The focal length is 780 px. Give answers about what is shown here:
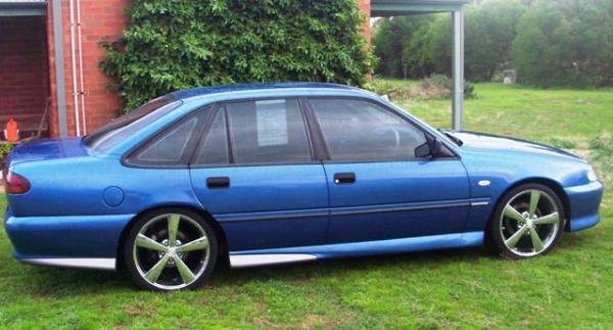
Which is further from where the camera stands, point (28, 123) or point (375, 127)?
point (28, 123)

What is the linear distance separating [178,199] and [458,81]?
7.89 m

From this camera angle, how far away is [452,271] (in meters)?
5.68

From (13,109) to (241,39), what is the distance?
479cm

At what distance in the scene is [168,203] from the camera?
5.12 metres

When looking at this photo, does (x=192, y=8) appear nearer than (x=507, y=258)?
No

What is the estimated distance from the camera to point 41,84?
1269 centimetres

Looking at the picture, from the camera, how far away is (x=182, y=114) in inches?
212

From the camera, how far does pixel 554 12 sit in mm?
31625

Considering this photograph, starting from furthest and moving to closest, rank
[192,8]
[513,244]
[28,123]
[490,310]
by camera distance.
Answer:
[28,123]
[192,8]
[513,244]
[490,310]

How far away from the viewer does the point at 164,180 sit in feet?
16.9

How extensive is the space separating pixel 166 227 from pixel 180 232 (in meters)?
0.10

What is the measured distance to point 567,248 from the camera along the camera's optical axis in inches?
247

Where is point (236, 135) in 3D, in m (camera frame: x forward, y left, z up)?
(5.40, 0.48, 0.20)

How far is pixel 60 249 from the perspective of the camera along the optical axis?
504cm

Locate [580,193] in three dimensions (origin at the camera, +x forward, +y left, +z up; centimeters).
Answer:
(601, -211, -22)

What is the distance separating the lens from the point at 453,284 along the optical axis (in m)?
5.38

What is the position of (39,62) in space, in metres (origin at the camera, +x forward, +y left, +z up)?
(12.63, 4.32, 1.65)

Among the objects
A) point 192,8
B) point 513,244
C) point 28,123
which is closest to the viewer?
point 513,244

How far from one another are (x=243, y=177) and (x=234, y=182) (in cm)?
7

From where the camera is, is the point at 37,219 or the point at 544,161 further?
the point at 544,161

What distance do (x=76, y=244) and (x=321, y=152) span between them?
5.76ft

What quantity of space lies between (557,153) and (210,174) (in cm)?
280
